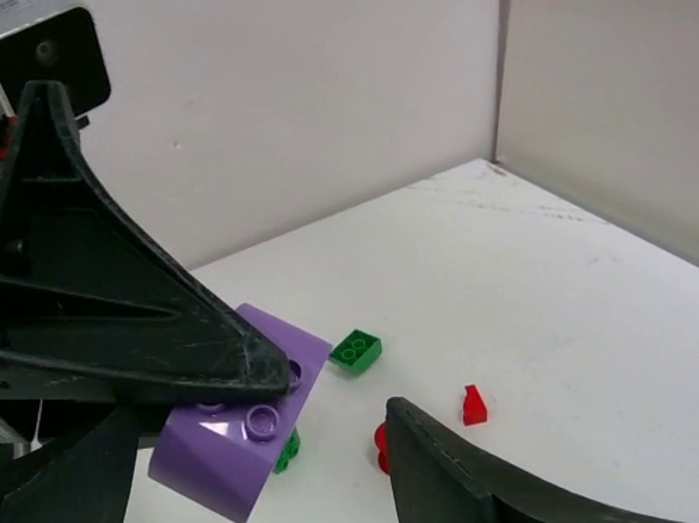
**How far forward along the gripper's pointing direction does the green brick seen at (357, 351) sit relative to the gripper's fingertips?**
about 260 mm

**In which lateral direction, left or right, does the purple brick seen at (216, 452) sit relative to the gripper?**
left

**does the tool need to go right to center on the green brick seen at (357, 351)**
yes

